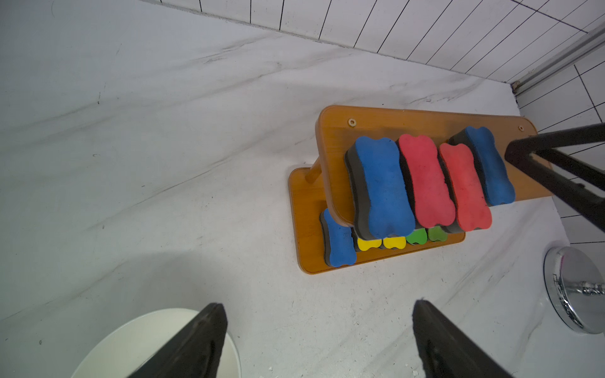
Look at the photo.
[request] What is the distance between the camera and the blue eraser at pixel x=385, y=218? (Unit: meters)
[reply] 0.141
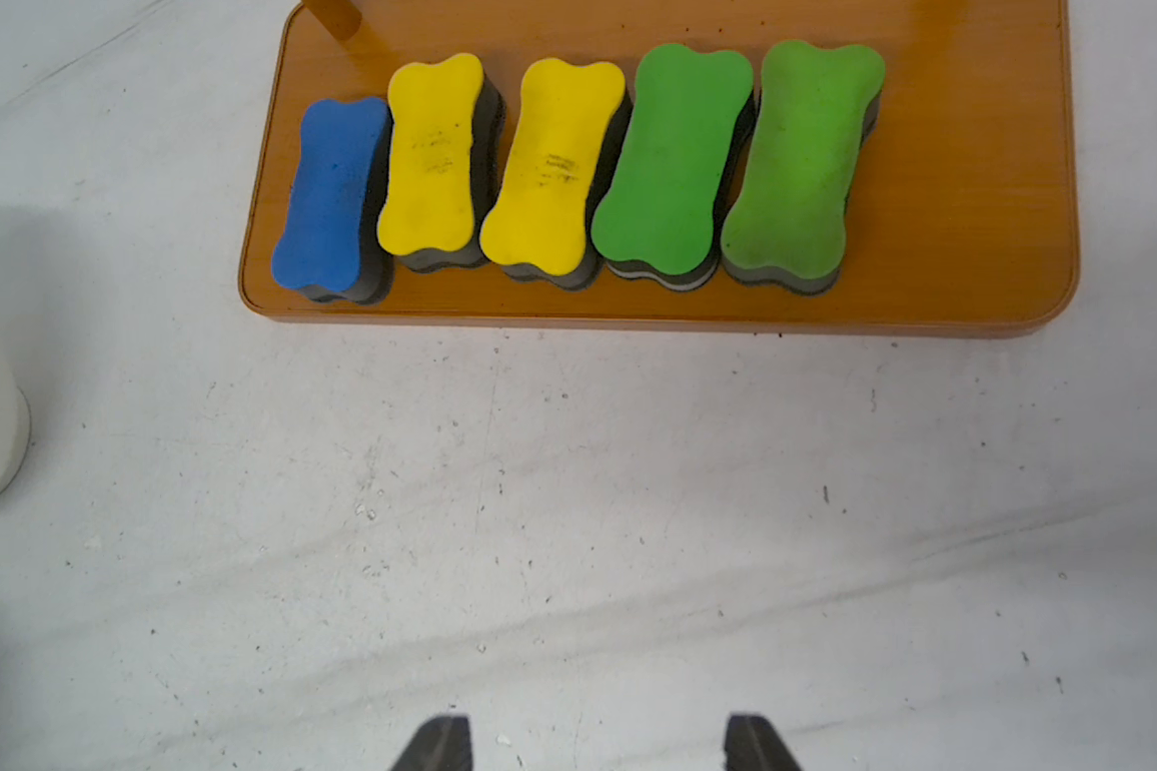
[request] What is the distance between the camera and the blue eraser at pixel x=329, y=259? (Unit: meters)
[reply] 0.243
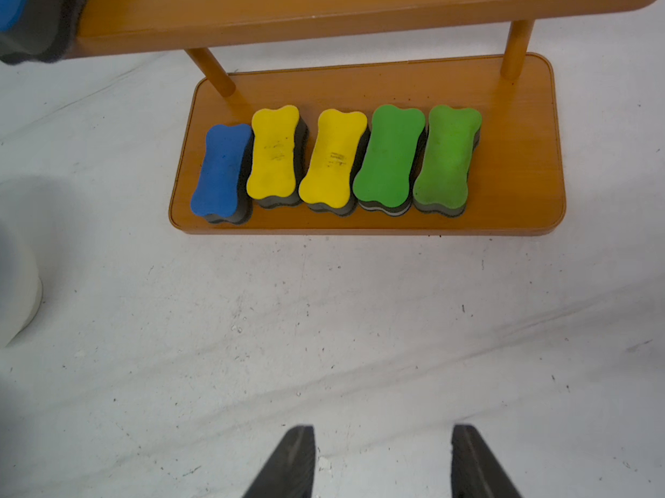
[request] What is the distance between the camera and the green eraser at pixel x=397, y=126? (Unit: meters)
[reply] 0.258
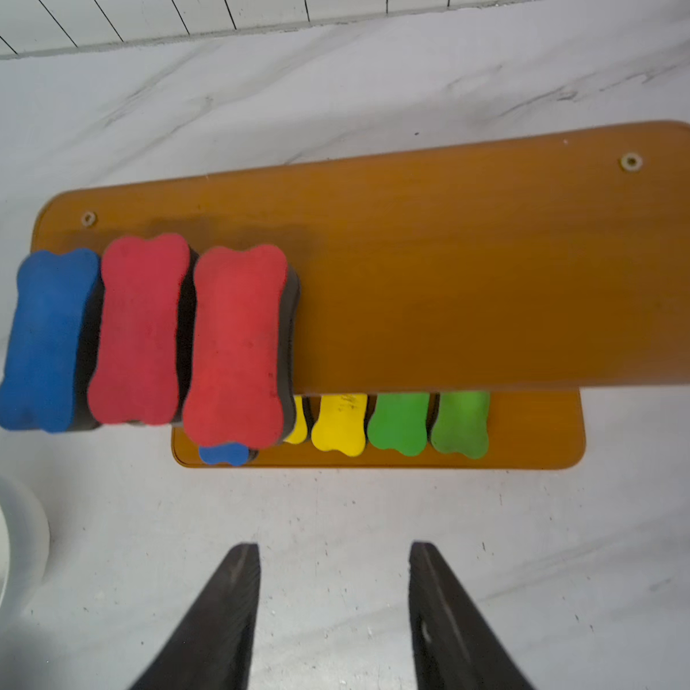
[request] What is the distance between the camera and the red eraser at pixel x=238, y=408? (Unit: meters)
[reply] 0.140
